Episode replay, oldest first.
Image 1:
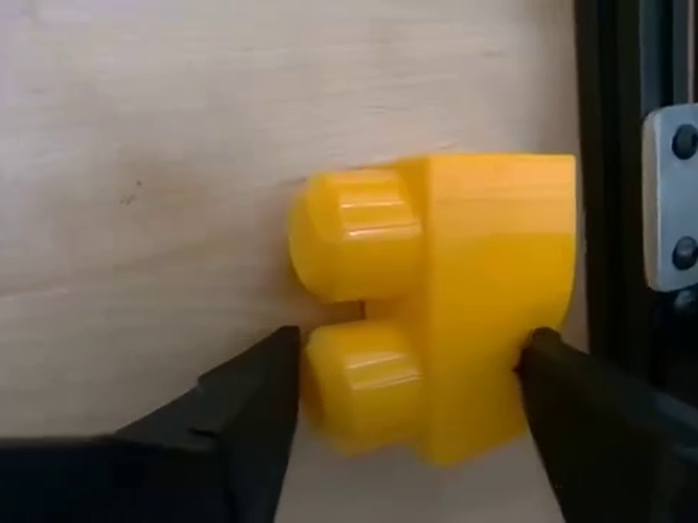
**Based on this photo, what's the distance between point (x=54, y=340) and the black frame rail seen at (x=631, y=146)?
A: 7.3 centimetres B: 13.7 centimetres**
B

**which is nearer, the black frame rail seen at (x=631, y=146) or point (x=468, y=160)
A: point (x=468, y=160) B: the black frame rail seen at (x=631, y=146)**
A

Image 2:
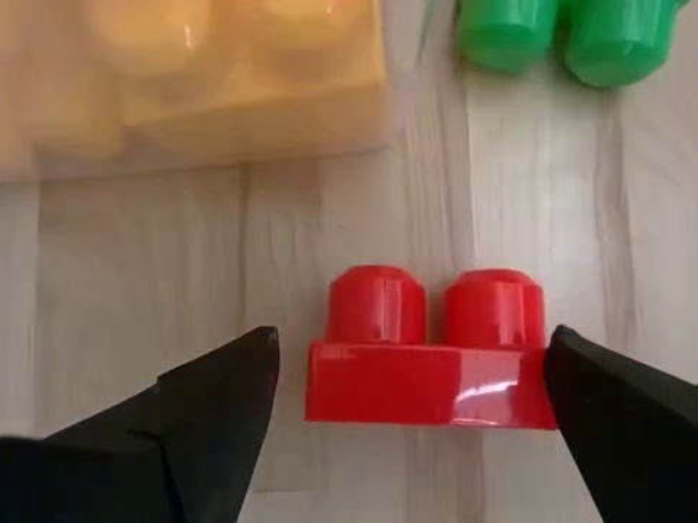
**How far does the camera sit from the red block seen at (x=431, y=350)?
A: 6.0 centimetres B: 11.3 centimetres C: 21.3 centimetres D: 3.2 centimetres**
B

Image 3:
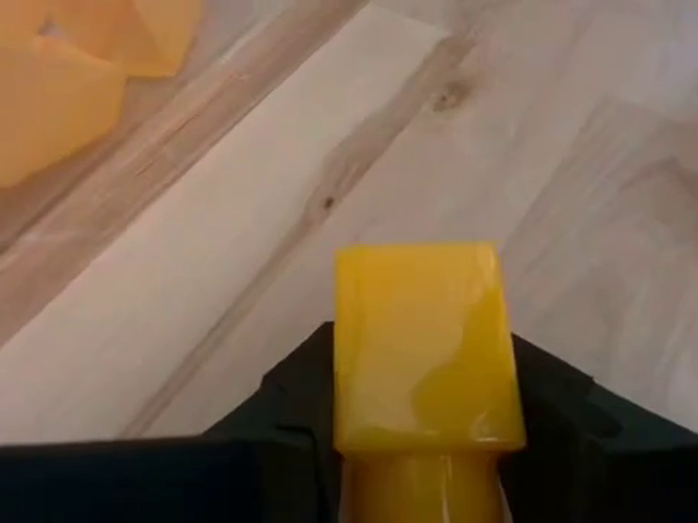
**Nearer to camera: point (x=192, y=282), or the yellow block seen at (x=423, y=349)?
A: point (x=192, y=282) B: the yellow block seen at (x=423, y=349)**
B

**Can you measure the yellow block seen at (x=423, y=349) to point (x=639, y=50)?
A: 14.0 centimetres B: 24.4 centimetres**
A

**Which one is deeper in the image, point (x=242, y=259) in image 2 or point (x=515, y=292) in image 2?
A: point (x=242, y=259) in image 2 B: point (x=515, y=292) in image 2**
A

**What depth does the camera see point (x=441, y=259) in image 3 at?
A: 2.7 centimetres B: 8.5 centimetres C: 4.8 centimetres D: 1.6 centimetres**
B

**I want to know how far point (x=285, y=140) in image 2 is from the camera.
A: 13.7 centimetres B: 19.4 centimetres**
A

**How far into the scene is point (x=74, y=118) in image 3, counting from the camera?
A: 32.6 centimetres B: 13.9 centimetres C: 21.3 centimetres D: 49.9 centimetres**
B

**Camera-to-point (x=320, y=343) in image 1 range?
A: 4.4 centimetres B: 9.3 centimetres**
B

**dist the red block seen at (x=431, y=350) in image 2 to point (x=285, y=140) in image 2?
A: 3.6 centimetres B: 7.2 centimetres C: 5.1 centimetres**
B

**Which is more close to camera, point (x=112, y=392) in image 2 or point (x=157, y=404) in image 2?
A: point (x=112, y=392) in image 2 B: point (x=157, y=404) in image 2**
B

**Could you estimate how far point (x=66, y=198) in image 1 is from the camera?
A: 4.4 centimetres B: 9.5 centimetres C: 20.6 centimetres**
B

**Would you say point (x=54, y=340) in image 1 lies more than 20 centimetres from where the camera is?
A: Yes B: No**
B

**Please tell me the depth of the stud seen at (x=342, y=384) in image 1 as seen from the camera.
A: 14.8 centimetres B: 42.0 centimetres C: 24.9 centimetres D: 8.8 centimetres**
D

